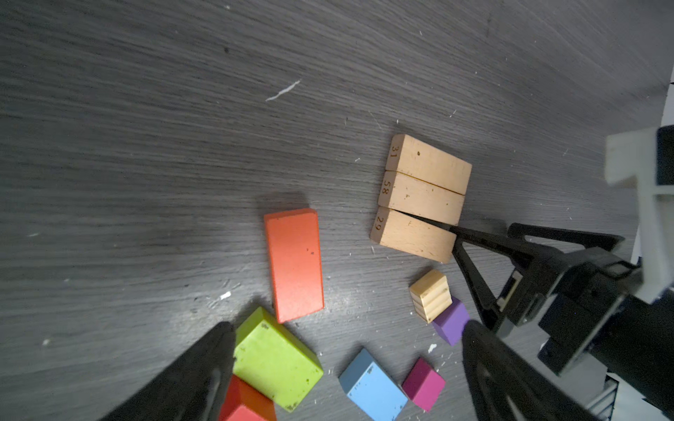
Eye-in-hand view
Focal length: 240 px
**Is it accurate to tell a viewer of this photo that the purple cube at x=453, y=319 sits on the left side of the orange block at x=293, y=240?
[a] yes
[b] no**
b

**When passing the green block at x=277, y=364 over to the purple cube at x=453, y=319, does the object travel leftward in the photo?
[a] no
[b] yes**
a

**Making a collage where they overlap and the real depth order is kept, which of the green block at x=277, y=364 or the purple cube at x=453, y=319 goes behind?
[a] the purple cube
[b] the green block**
a

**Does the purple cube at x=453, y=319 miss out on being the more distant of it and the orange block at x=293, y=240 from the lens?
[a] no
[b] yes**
a

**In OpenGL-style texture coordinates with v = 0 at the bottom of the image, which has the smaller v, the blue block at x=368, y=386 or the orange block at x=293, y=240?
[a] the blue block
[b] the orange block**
a

